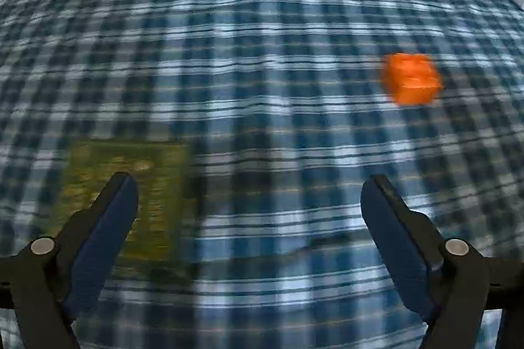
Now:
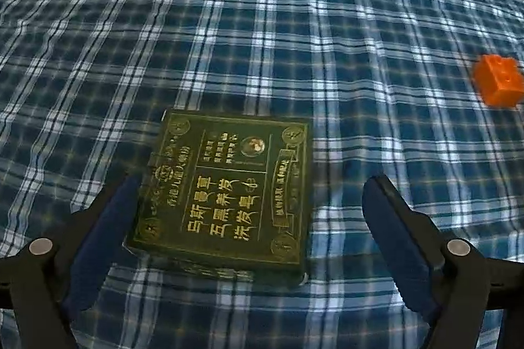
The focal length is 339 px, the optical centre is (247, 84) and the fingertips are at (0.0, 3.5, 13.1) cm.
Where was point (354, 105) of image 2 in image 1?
[247, 120]
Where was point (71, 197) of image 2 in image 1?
[13, 216]
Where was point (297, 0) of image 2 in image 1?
[204, 26]
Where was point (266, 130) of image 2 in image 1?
[148, 152]
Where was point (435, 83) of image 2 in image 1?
[339, 89]
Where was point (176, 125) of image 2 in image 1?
[79, 152]
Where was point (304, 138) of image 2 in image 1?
[181, 156]
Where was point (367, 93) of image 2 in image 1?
[261, 108]
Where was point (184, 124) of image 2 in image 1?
[86, 151]
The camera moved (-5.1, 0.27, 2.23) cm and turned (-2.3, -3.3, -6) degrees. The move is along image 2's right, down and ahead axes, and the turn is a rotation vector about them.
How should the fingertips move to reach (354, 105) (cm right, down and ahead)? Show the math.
Match in image 1: (247, 120)
Lens distortion: small
Without the rotation = (247, 120) rotated by (2.3, 3.3, 6) degrees = (263, 107)
Shift in x = 263 - 354 = -91 px
Pixels from centre = 263 - 247 = 16 px
Depth = (focal length · move right - pixels from centre · move ahead) / shift = (339 · (-5.1) - 16 · 2.23) / (-91) = (-1728.9 - 35.68) / (-91) = -1764.58 / (-91) = 19.4 cm
Right of the camera = (x - centre x) · depth / focal length = (354 - 247) · 19.4 / 339 = 6.1 cm
Down from the camera = (y - centre y) · depth / focal length = (105 - 84) · 19.4 / 339 = 1.2 cm
From the fingertips = (right, down, depth) - fingertips = (6.1, 1.2, 19.4) - (0.0, 3.5, 13.1) = (6.1, -2.3, 6.3) cm
Would closing now pinch that exact spot? no
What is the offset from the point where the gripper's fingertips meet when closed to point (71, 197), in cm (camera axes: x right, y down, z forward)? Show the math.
Match in image 1: (13, 216)
Lens distortion: too large to triangulate
Depth by eye ≈ 14.6 cm
Right of the camera ≈ -8.8 cm
Down from the camera ≈ 5.6 cm
From the fingertips = (right, down, depth) - fingertips = (-8.8, 5.6, 14.6) - (0.0, 3.5, 13.1) = (-8.8, 2.1, 1.5) cm
Would closing now pinch that exact spot? no
